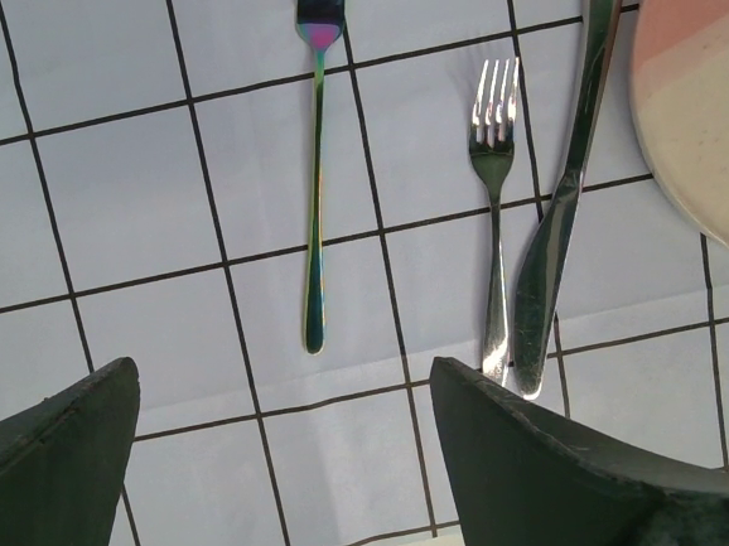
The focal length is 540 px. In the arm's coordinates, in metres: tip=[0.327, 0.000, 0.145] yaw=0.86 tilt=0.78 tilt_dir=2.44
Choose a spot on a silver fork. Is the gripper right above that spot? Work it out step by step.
Silver fork: at (497, 112)
Where the gripper would land: (289, 311)
Error right in the image ≈ 0.104 m
Error up in the image ≈ 0.100 m
Image right, in the arm's axes = (cos(yaw), sin(yaw)) = (cos(0.86), sin(0.86)) = (0.652, 0.758)
Image up, in the arm's axes = (-sin(yaw), cos(yaw)) = (-0.758, 0.652)
Move = error right × image right + error up × image up = 0.104 × (0.652, 0.758) + 0.100 × (-0.758, 0.652) = (-0.008, 0.144) m
Target = tip + move = (0.327, 0.000) + (-0.008, 0.144) = (0.319, 0.144) m
Distance to move = √((-0.008)² + 0.144²) = 0.144 m
Lined up (within 0.02 m)? 0.144 ≥ 0.02, so no
